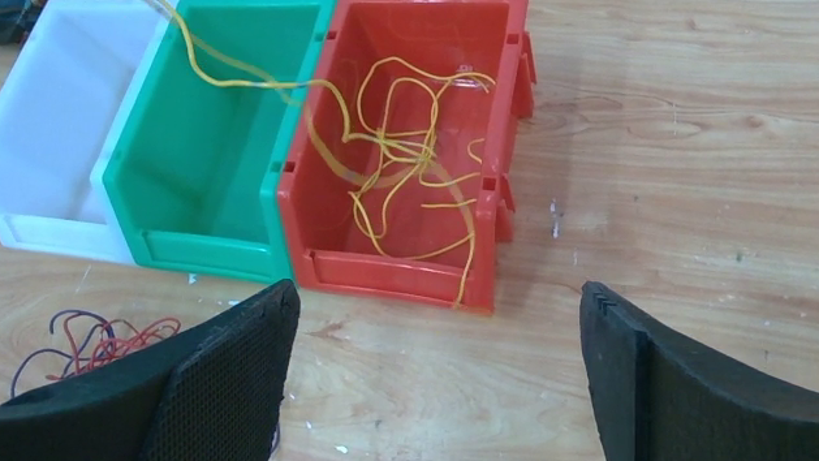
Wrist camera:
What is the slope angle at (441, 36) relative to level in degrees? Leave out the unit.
84
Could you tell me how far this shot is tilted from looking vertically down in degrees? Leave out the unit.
27
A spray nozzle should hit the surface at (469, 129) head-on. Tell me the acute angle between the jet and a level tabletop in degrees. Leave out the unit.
89
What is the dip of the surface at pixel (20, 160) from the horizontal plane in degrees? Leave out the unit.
87
